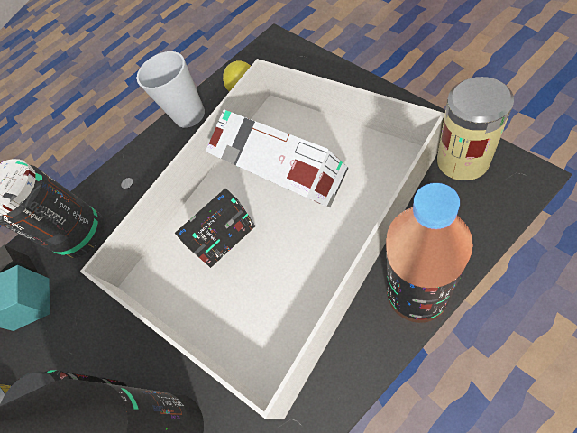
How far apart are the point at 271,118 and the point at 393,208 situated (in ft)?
0.929

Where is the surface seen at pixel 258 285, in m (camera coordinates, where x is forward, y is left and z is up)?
(0.504, 0.039, -0.090)

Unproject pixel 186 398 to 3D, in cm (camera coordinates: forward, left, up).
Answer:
(44.6, 11.8, -21.0)

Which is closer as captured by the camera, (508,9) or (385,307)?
(385,307)

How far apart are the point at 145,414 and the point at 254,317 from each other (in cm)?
17.3

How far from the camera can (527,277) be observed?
3.282 ft

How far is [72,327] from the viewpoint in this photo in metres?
0.542

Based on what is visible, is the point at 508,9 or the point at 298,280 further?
the point at 508,9

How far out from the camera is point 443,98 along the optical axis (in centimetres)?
132.7

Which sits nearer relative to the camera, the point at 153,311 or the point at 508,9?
the point at 153,311

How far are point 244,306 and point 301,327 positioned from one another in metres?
0.080

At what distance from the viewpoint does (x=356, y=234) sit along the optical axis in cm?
50.6

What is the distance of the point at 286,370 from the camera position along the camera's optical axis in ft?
1.466

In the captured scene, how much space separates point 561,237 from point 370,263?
0.837m

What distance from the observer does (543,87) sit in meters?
1.257

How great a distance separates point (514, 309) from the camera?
972mm

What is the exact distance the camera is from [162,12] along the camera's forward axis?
1984mm
